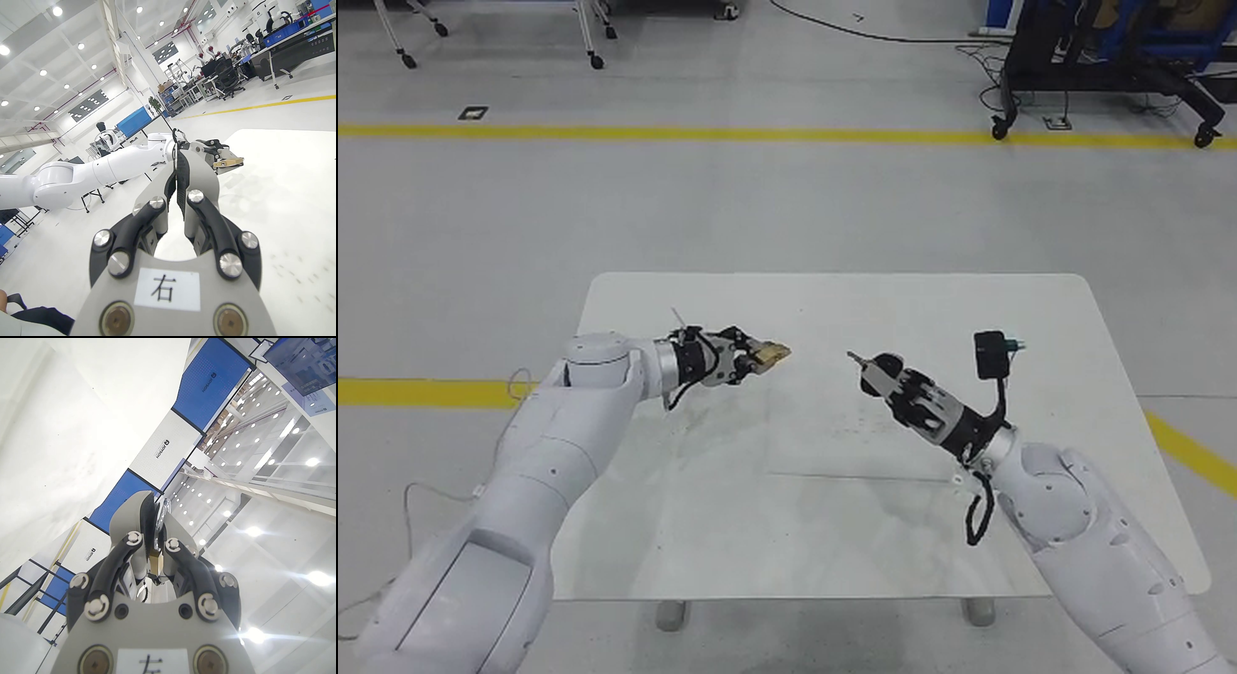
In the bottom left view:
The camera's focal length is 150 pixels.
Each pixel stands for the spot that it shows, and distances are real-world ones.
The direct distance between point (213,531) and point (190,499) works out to 3.1 m.
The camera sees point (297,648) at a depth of 4.8 m.
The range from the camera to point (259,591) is 6.7 m.
